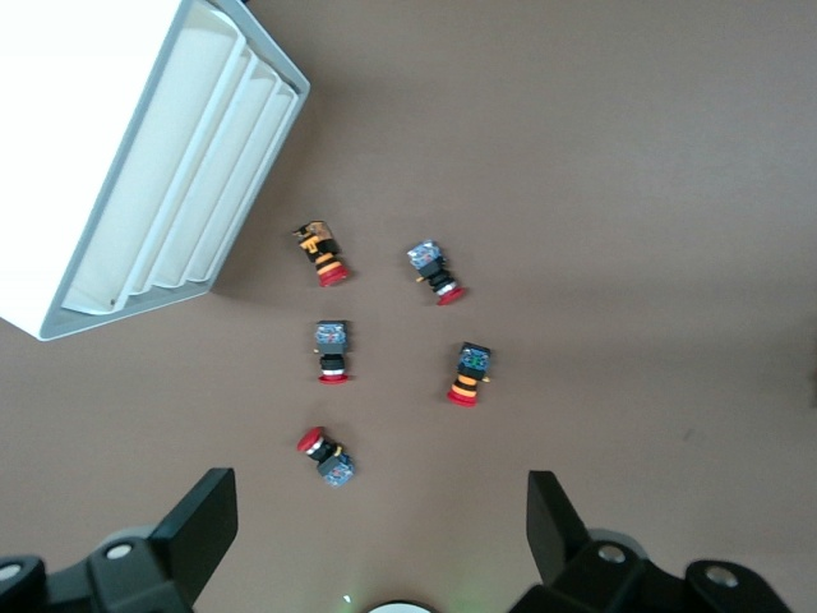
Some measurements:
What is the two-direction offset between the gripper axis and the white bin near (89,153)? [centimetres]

left by 20.8 cm, then up by 15.4 cm

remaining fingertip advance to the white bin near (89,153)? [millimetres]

181 mm

